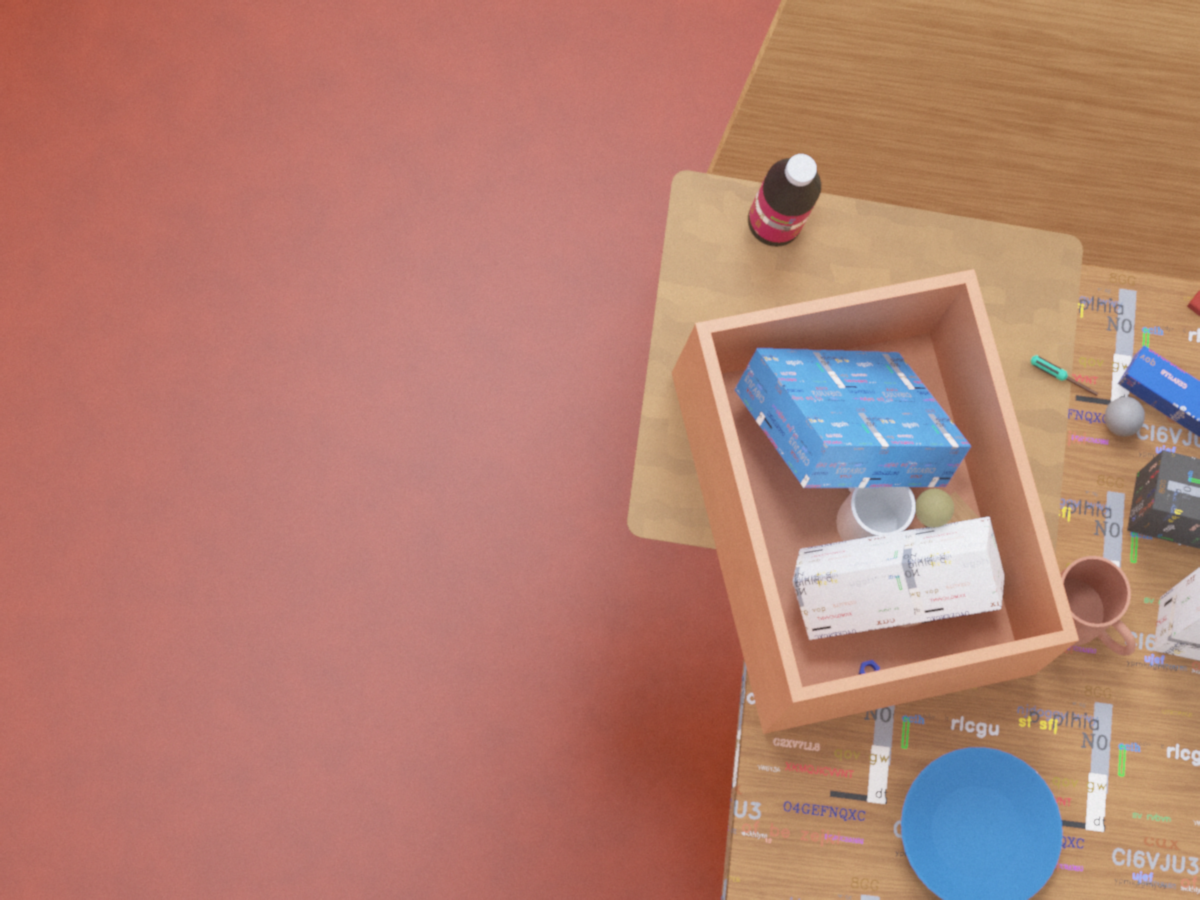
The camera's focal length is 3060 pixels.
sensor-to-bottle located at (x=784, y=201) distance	3.21 metres
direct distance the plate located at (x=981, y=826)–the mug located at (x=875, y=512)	0.35 metres
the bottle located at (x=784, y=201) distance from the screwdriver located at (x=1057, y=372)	0.36 metres
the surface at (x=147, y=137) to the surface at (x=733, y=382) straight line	1.25 metres
